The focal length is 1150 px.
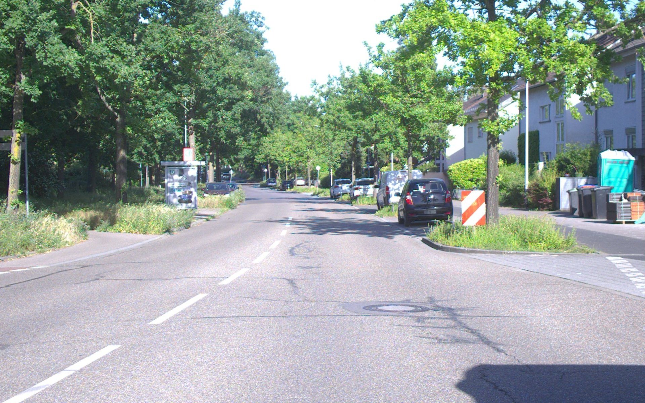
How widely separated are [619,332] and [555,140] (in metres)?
59.0

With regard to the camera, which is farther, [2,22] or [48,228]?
[2,22]

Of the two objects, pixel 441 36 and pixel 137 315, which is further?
pixel 441 36

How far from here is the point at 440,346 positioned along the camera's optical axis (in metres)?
10.7

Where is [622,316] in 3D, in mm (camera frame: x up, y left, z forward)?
(-1334, -3407, 12972)

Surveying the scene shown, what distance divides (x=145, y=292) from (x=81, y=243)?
12723 mm

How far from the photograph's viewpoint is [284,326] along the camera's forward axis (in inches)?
463

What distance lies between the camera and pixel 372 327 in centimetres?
1174

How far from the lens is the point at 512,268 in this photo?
19570 mm

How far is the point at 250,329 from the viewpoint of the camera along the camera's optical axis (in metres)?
11.6

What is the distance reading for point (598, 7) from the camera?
84.1 ft

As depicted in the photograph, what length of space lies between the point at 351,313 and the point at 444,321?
121 cm

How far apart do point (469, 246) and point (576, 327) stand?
12.2 meters

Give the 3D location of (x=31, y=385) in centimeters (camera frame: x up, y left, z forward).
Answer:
(-142, 219, 873)

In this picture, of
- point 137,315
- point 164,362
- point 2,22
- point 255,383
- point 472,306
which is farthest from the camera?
point 2,22

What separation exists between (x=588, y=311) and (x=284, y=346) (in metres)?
4.49

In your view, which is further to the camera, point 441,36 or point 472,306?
point 441,36

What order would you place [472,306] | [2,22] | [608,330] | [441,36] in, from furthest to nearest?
[2,22] > [441,36] > [472,306] > [608,330]

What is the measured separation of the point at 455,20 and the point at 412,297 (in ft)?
33.9

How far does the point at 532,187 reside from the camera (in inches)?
2050

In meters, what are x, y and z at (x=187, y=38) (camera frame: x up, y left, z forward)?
(4.95, 4.16, 36.14)

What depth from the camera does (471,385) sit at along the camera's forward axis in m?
8.58

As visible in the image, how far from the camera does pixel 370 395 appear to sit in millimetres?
8225
